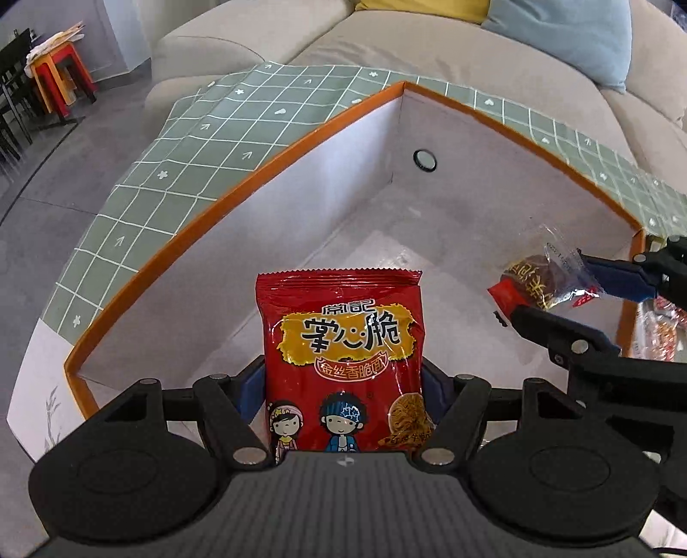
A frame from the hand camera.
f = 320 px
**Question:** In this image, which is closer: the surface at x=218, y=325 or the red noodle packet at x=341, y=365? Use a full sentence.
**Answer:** Of the surface at x=218, y=325 and the red noodle packet at x=341, y=365, nearest the camera position is the red noodle packet at x=341, y=365.

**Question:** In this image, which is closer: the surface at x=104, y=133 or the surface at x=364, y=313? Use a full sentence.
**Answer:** Of the surface at x=104, y=133 and the surface at x=364, y=313, nearest the camera position is the surface at x=364, y=313.

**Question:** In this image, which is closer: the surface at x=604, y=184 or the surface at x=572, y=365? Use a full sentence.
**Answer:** Of the surface at x=604, y=184 and the surface at x=572, y=365, nearest the camera position is the surface at x=572, y=365.

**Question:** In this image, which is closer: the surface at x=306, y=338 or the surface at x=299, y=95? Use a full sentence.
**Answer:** Of the surface at x=306, y=338 and the surface at x=299, y=95, nearest the camera position is the surface at x=306, y=338.

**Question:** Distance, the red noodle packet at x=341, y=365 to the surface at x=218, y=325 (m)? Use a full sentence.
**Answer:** The estimated distance from the surface at x=218, y=325 to the red noodle packet at x=341, y=365 is 0.118 m.

